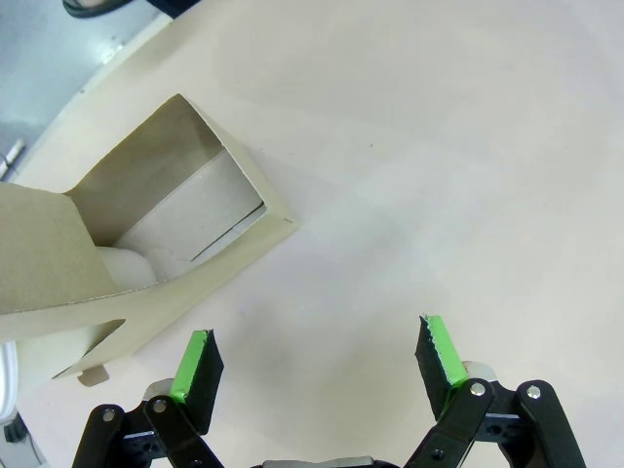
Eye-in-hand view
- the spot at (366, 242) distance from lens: 23.9 centimeters
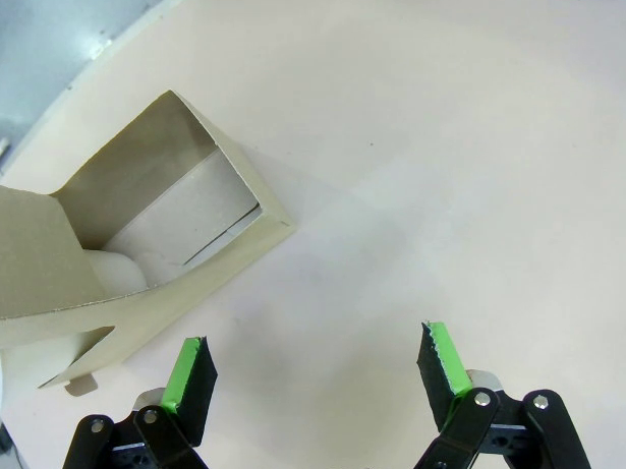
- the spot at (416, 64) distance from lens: 25.0 centimeters
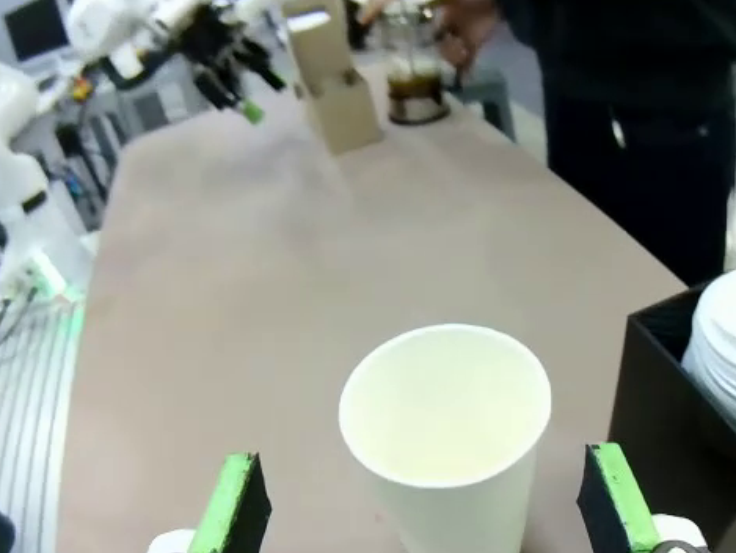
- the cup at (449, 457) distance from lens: 30.1 centimeters
